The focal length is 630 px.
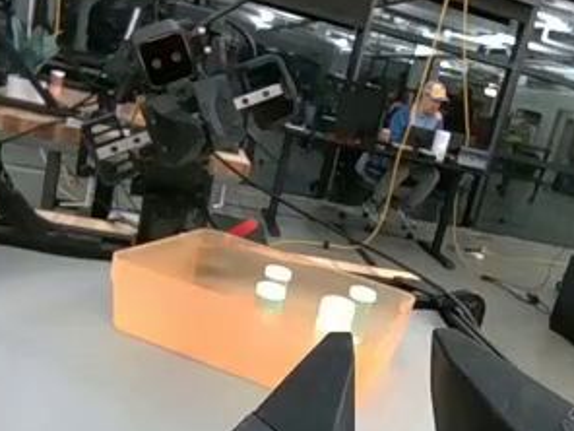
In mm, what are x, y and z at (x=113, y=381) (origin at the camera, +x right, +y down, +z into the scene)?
(-129, 125, 478)

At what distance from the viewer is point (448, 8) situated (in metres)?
4.710

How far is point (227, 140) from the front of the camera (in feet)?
1.849

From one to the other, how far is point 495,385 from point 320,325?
0.505 m

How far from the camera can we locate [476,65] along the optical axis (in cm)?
477.9

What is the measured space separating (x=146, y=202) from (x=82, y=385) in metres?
0.305

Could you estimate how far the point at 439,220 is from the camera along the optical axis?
457.9cm

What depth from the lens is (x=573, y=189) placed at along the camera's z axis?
4.926 m

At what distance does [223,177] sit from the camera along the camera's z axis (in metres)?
0.768

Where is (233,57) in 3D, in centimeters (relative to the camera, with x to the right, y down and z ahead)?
(-4.7, -14.4, 59.4)

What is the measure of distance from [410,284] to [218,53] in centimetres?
42.2

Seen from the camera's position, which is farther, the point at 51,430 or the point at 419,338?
the point at 419,338

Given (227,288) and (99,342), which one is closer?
(99,342)

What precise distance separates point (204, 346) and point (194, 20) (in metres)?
0.295

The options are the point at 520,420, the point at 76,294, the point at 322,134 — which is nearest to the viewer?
the point at 520,420

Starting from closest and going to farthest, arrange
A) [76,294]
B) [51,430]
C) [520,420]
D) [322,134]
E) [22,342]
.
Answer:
1. [520,420]
2. [51,430]
3. [22,342]
4. [76,294]
5. [322,134]

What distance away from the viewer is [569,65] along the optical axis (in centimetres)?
480.9

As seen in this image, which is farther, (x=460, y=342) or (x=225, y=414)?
(x=225, y=414)

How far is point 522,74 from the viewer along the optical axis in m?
4.832

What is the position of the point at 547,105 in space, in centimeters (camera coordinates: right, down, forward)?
(206.4, -86.7, 486.5)

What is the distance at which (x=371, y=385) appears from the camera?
1.787ft

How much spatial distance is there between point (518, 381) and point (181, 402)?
42.0 centimetres

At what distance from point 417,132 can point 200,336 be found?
384.5 cm
